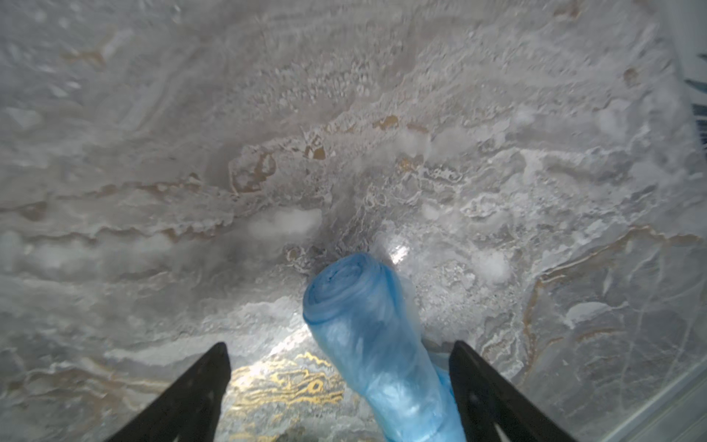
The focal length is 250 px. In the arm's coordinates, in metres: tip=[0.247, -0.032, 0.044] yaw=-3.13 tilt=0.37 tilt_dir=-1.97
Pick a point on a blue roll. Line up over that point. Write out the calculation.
Blue roll: at (357, 319)
Where the gripper would land: (342, 349)
Error right in the image ~ 0.006 m
Error up in the image ~ 0.011 m
Image right, in the arm's axes = (cos(yaw), sin(yaw)) = (cos(-3.13), sin(-3.13)) = (-1.000, -0.012)
Image up, in the arm's axes = (-sin(yaw), cos(yaw)) = (0.012, -1.000)
Move = error right * image right + error up * image up = 0.006 * (-1.000, -0.012) + 0.011 * (0.012, -1.000) = (-0.006, -0.011) m
New position = tip + move = (0.247, -0.032) + (-0.006, -0.011) = (0.241, -0.043) m
Length of the move = sqrt((-0.006)**2 + (-0.011)**2) = 0.013 m
Lined up before moving (within 0.02 m)? 0.013 < 0.02, so yes
